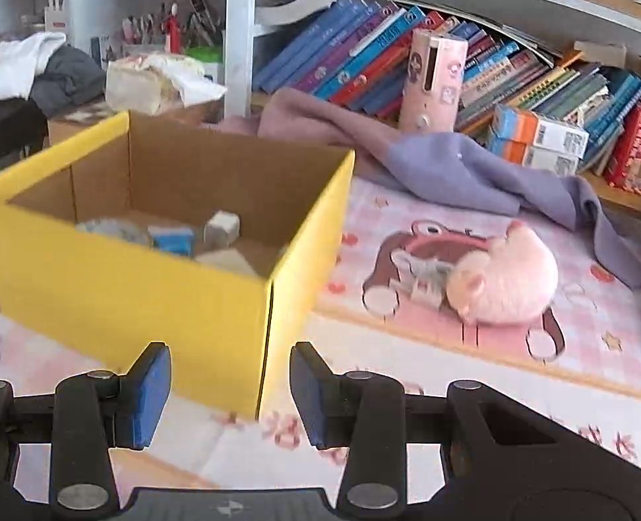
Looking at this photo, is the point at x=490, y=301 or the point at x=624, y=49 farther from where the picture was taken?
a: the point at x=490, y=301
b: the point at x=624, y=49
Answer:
b
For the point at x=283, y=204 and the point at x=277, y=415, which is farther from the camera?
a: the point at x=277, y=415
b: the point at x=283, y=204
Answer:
b
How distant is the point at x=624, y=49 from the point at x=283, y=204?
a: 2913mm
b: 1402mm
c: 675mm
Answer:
c
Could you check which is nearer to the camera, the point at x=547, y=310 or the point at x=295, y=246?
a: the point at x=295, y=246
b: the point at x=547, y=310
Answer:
a
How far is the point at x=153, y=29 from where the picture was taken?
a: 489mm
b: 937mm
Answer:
b
